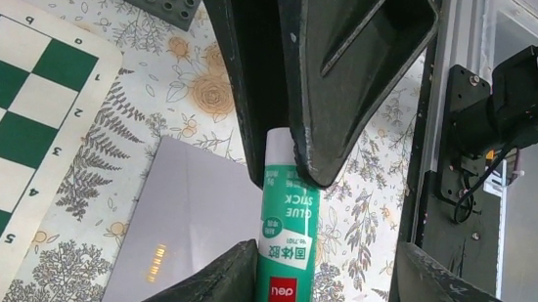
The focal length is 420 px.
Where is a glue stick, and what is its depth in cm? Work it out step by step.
Location: (283, 301)
Edge pixels: (259, 246), (314, 250)
Size in the image = sqrt((314 - 259)**2 + (250 - 246)**2) = 55 px
Real size ~ 1.7 cm
Distance = focal length * real size / size in the image = 420 * 1.7 / 55 = 13.0 cm
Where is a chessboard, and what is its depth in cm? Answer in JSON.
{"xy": [18, 71], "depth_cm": 33.2}
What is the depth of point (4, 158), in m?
0.31
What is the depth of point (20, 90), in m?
0.33
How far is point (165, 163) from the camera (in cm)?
36.7
